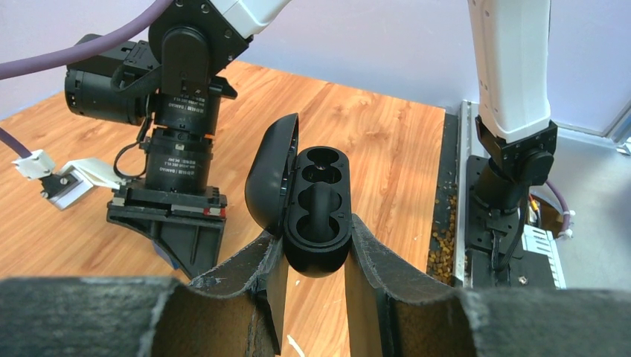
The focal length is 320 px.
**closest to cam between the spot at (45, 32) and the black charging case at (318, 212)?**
black charging case at (318, 212)

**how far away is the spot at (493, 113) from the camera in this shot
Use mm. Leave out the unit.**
352

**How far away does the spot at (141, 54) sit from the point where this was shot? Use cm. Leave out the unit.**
27.2

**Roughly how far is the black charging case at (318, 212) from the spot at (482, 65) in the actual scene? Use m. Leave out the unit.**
0.297

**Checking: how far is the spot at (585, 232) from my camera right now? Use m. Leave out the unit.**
0.449

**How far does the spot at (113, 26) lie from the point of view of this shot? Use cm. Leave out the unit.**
67.4

